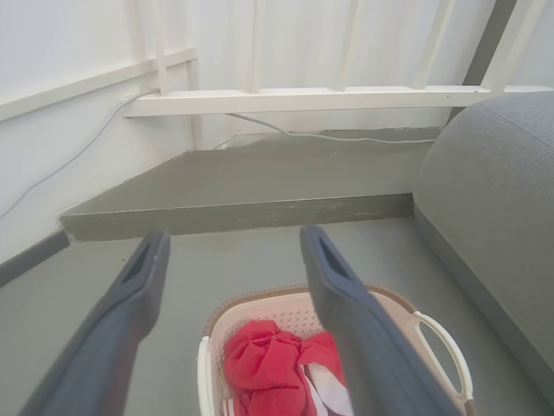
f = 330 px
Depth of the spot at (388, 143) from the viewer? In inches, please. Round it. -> 41
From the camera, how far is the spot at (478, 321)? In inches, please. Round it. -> 25
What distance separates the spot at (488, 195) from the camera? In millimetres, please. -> 555
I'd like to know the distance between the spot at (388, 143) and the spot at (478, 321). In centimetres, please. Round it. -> 58
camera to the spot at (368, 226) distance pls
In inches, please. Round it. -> 34
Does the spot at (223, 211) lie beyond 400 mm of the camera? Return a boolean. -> true
